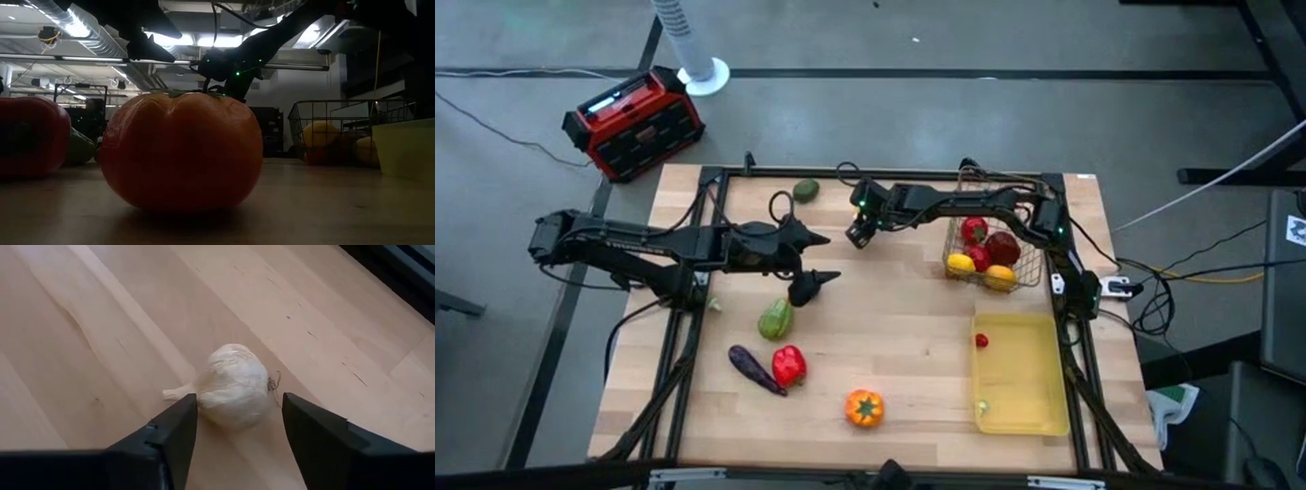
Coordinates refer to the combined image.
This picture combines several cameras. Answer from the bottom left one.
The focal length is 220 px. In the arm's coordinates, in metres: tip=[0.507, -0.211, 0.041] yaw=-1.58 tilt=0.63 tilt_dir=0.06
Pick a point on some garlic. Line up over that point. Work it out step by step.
Garlic: pixel (234, 386)
Spot straight below the gripper: (237, 407)
Error right in the picture ≈ -0.001 m
Error up in the picture ≈ 0.011 m
Picture right, in the arm's axes = (cos(yaw), sin(yaw)) = (cos(-1.58), sin(-1.58)) = (-0.009, -1.000)
Picture up, in the arm's axes = (-sin(yaw), cos(yaw)) = (1.000, -0.009)
Move = error right × picture right + error up × picture up = -0.001 × (-0.009, -1.000) + 0.011 × (1.000, -0.009) = (0.011, 0.001) m
New position = tip + move = (0.507, -0.211) + (0.011, 0.001) = (0.518, -0.210) m
Distance to move = √(0.011² + 0.001²) = 0.011 m
Lined up to begin with (within 0.02 m)? 0.011 < 0.02, so yes
